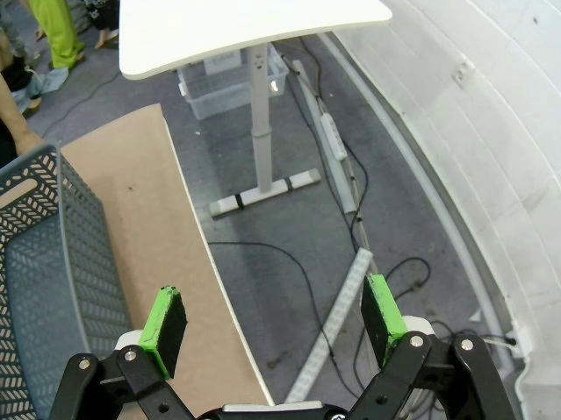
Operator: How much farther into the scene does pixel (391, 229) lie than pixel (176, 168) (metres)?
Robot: approximately 0.913 meters
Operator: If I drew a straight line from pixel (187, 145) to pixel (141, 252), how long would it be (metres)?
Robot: approximately 1.225 meters
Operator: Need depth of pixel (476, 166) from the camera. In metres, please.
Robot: approximately 1.085 meters
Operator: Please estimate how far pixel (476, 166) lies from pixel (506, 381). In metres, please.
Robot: approximately 0.958 meters
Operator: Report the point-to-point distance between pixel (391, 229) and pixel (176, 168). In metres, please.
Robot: approximately 1.113 meters
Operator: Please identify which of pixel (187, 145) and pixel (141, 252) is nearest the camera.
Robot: pixel (141, 252)
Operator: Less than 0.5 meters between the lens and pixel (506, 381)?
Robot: no
